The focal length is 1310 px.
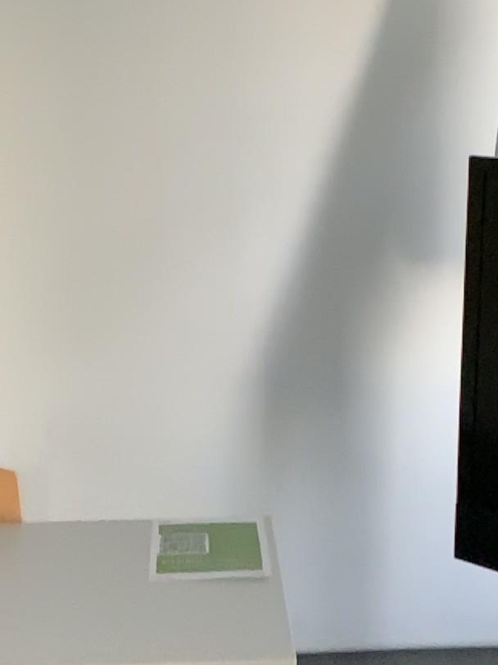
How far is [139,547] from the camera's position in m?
2.37

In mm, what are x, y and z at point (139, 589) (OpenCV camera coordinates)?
(-181, 427, 2185)

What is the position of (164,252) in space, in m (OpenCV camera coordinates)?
(-0.21, -0.20, 3.28)

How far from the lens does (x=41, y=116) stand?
3178 millimetres

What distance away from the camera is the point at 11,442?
131 inches

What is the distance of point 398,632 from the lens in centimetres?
353

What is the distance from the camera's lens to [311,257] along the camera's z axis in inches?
131

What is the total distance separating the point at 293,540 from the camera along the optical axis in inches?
137

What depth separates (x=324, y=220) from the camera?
3.30 metres

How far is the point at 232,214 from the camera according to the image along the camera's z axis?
3276mm

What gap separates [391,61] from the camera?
3.22 m
